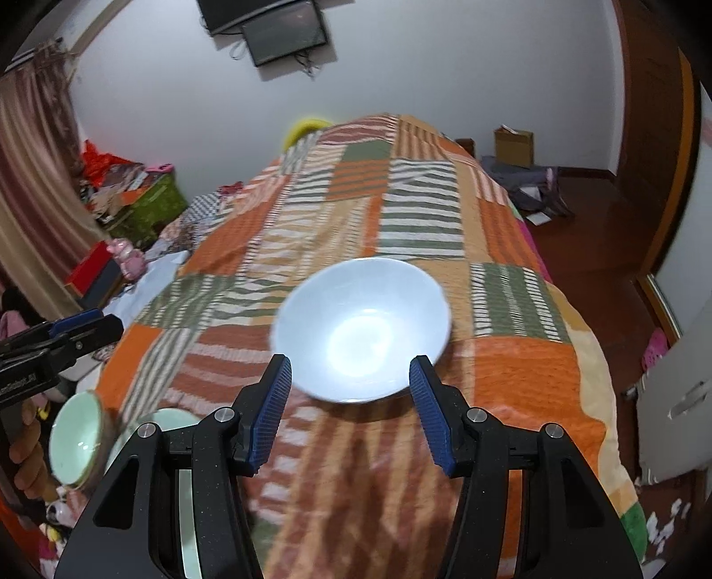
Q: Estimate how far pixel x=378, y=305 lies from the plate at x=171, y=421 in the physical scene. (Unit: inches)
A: About 9.3 in.
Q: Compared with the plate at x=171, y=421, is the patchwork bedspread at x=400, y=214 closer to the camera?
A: no
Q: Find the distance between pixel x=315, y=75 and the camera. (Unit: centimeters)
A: Pixel x=315, y=75 sits about 108.4 cm away.
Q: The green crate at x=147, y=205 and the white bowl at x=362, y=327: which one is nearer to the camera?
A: The white bowl is closer.
